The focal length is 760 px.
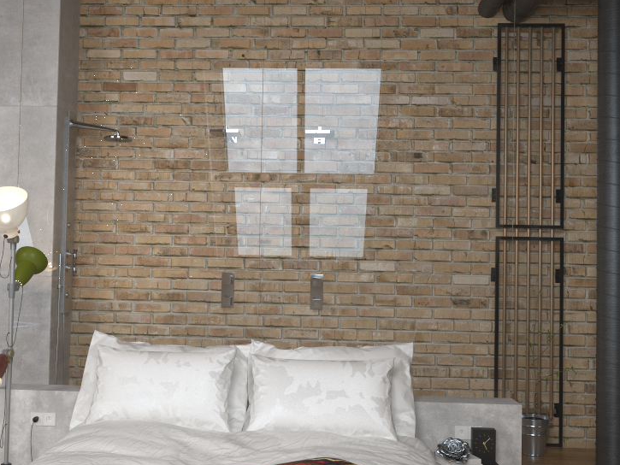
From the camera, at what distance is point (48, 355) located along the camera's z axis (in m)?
4.26

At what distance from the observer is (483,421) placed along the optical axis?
4022mm

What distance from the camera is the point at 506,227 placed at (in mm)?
4277

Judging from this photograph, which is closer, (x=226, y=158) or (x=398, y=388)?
(x=398, y=388)

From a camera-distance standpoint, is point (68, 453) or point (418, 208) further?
point (418, 208)

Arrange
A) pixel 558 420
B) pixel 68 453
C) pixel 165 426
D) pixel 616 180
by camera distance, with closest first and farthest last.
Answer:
pixel 68 453 < pixel 165 426 < pixel 616 180 < pixel 558 420

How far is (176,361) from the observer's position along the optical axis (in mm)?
3724

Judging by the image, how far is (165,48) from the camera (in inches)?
171

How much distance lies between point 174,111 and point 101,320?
49.8 inches

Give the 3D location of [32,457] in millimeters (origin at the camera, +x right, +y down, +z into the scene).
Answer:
(-1505, 1221, 4023)

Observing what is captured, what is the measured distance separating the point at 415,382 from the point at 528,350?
4.33ft

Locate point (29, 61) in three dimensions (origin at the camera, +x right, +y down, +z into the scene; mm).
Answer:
(-1630, -992, 4341)

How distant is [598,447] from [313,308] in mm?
1964

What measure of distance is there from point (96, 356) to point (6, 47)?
2336 mm

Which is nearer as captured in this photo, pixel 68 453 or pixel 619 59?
pixel 68 453

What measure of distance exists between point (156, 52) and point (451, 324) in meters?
2.28

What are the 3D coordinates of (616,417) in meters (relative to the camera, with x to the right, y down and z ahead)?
(1.81, 1.10, 4.59)

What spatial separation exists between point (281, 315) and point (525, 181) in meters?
2.08

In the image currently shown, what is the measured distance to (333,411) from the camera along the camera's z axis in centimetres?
360

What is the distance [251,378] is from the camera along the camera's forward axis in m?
3.93

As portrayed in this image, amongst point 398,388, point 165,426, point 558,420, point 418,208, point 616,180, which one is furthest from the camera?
point 558,420

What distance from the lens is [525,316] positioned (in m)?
5.22

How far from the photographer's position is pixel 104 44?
14.3ft
